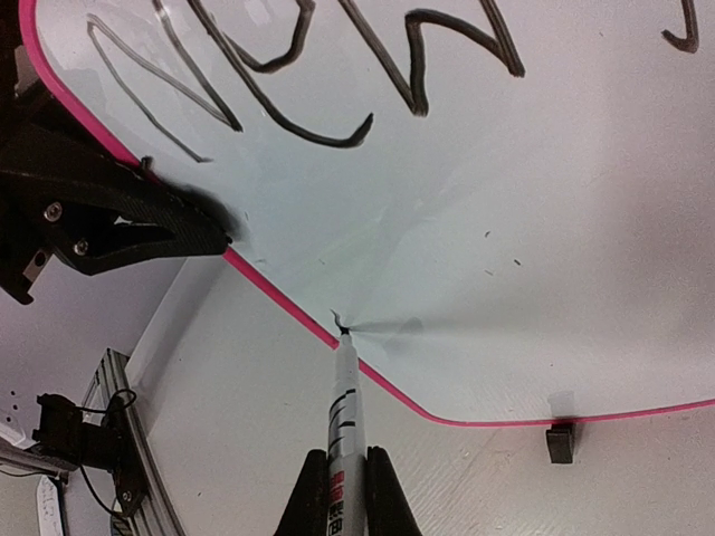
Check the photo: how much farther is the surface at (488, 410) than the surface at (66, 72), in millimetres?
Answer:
~119 millimetres
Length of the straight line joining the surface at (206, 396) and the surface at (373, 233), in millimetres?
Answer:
~389 millimetres
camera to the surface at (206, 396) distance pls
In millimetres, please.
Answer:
~411 millimetres
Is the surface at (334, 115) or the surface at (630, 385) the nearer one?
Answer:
the surface at (334, 115)
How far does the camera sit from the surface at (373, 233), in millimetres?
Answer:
~100 millimetres
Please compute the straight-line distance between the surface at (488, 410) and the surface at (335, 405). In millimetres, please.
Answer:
~121 millimetres
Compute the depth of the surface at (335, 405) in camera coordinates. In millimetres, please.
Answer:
~109 millimetres
